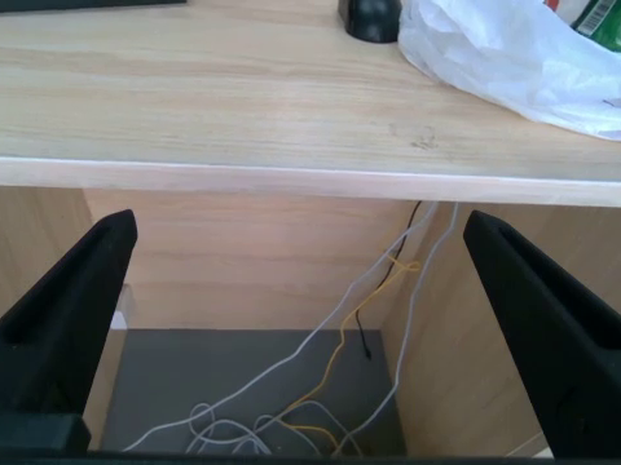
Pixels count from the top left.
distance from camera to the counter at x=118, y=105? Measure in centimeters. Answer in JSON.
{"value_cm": 24.2}
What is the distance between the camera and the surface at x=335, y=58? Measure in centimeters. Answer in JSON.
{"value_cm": 32.3}
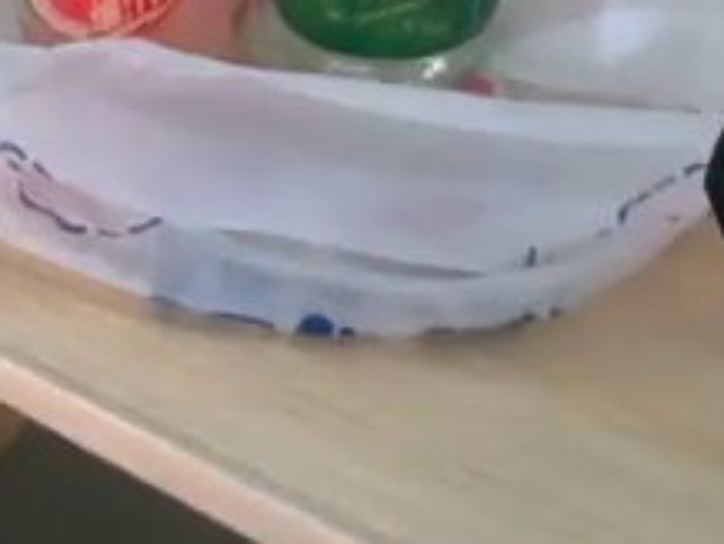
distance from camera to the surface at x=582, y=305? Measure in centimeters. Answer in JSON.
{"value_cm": 27.0}
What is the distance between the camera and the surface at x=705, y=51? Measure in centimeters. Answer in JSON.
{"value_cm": 29.3}
